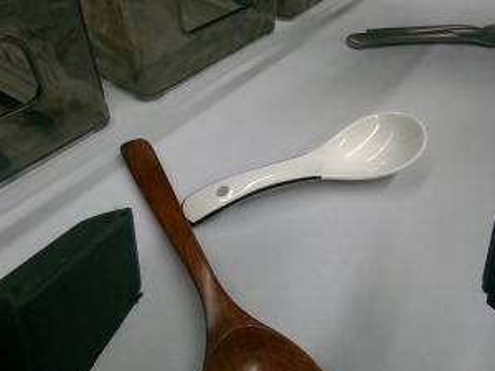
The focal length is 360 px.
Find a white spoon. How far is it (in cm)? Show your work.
Position in the image: (377, 145)
Endpoints: (195, 191), (424, 134)
Span in the image = √((424 - 195)² + (191 - 134)²) = 236 px
Physical span ≈ 12.4 cm
Depth = focal length × physical span / span in the image = 360 × 12.4 / 236 = 18.9 cm
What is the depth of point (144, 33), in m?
0.20
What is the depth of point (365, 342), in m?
0.14
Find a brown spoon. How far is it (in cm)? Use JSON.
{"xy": [256, 363], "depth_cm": 11.8}
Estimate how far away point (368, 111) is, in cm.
24.3
